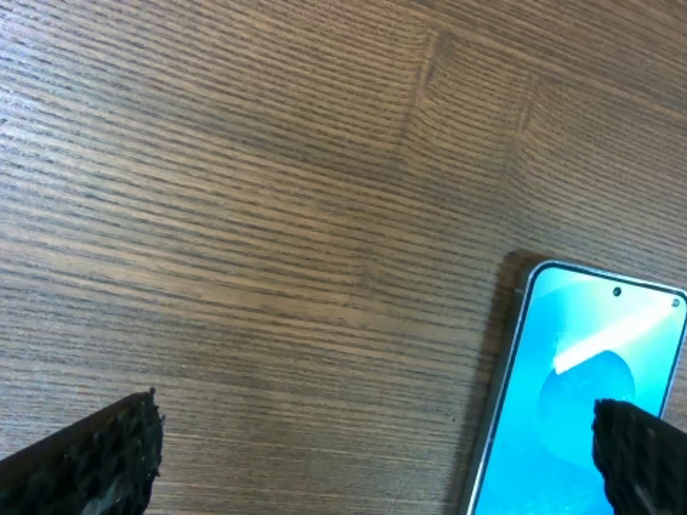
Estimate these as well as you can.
What is the lateral distance, with direction, from the gripper tips to the phone at [596, 331]? (Unit: millimetres) -> Right: 73 mm
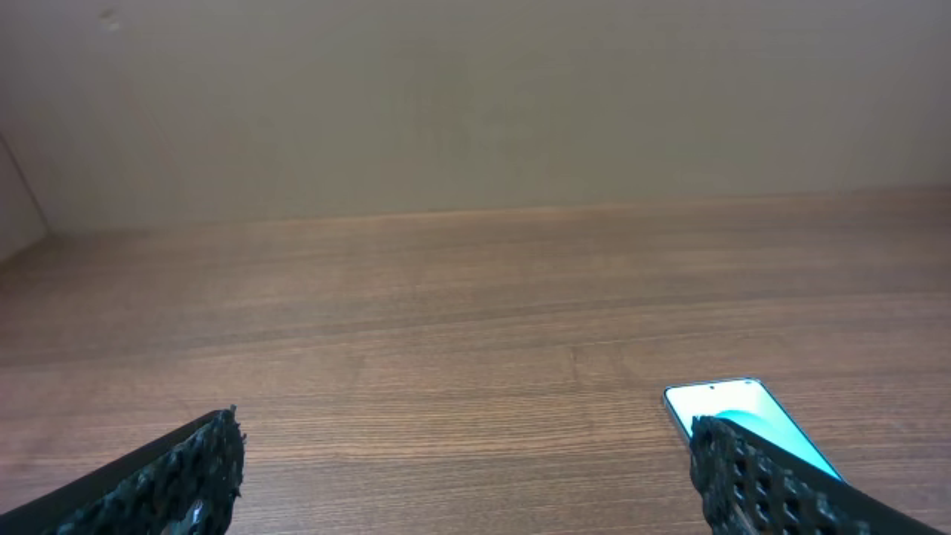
What is the lateral distance, with direction, from the gripper tips to the phone at [737, 400]? (Unit: millimetres) -> Right: 173 mm
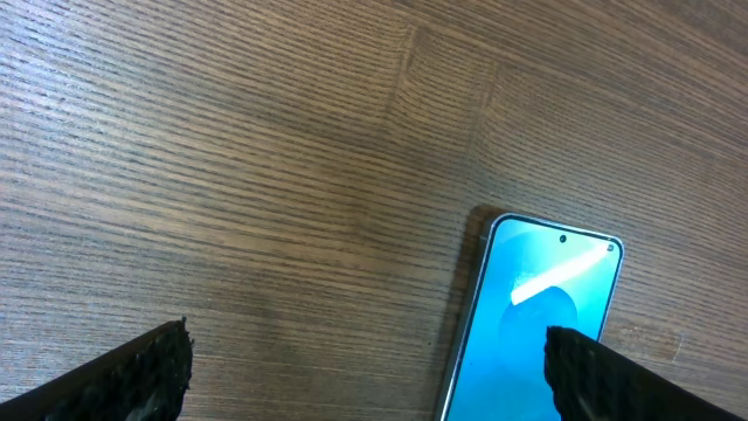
What is the lateral distance, with direction, from the gripper tips to the phone at [549, 267]? (Unit: millimetres) -> Right: 75 mm
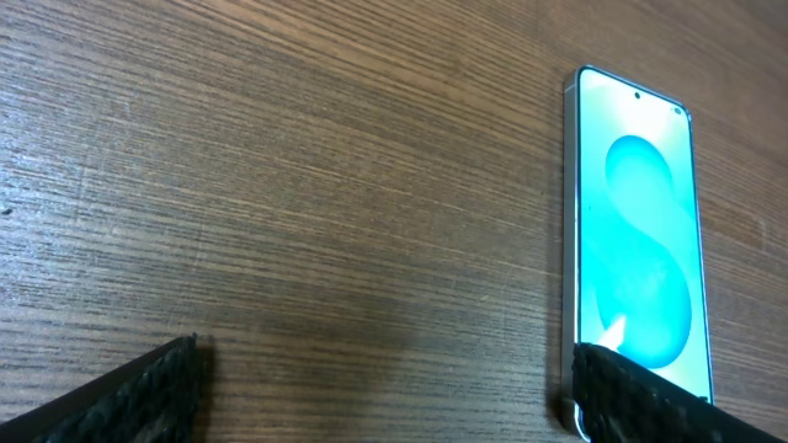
What is the lateral distance, with direction, from the gripper tips to the phone at [633, 256]? (Unit: millimetres) -> Right: 95 mm
